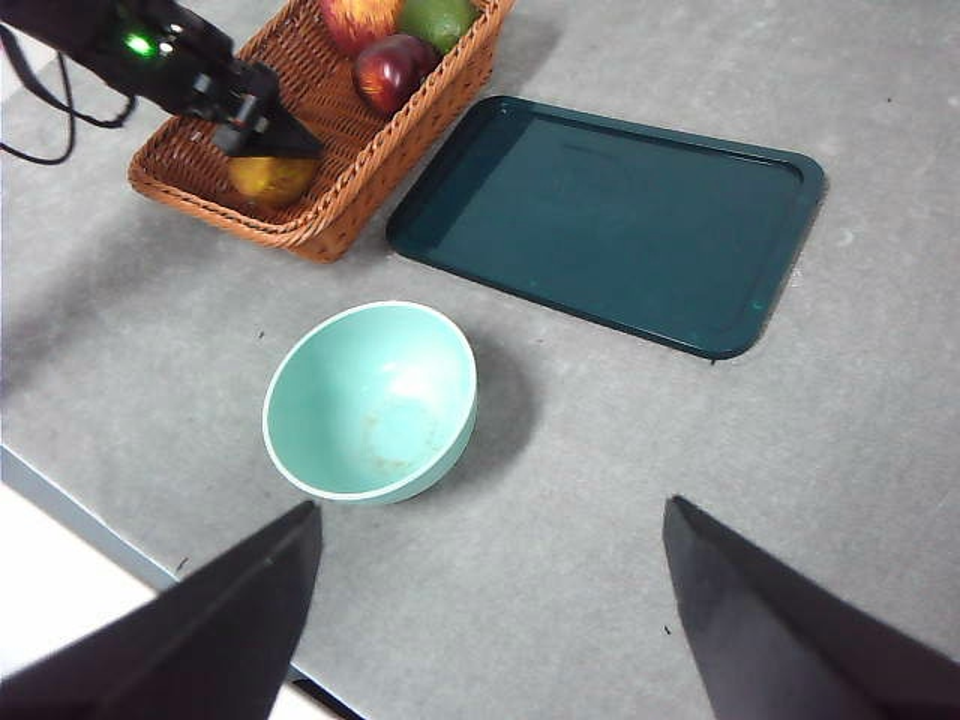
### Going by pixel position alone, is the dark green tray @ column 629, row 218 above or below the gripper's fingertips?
In the 2D image, the dark green tray @ column 629, row 218 is above the gripper's fingertips.

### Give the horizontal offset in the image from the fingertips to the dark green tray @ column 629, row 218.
Approximately 0.091 m right.

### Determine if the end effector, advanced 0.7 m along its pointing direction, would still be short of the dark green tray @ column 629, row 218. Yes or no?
No.

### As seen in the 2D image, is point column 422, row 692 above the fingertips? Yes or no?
No.

